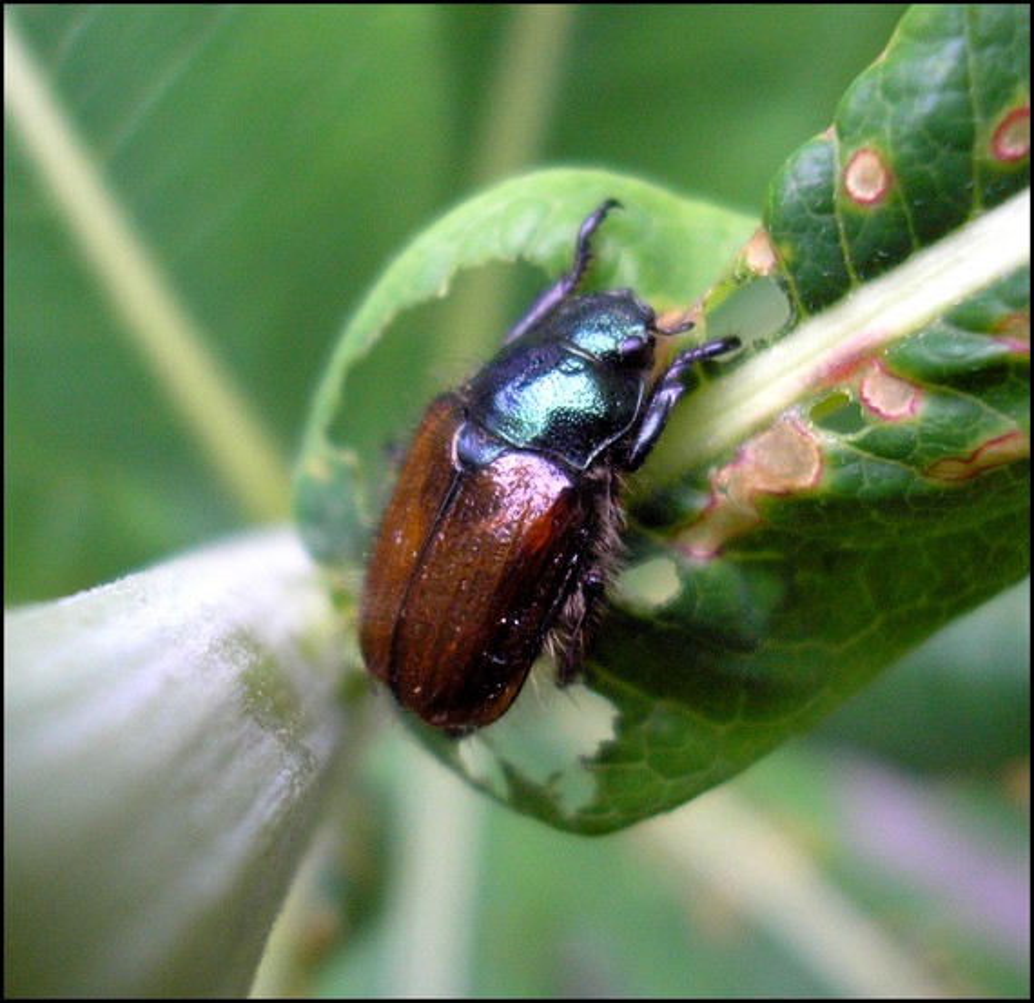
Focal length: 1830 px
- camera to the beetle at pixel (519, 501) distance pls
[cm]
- Around 3.9 centimeters.
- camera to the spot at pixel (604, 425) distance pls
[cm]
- Around 4.0 centimeters.
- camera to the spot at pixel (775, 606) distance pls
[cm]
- Around 3.5 centimeters.
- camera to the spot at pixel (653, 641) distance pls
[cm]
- Around 3.7 centimeters.
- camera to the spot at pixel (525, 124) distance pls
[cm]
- Around 5.4 centimeters.
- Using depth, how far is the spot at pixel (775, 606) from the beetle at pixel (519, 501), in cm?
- Around 0.7 centimeters.
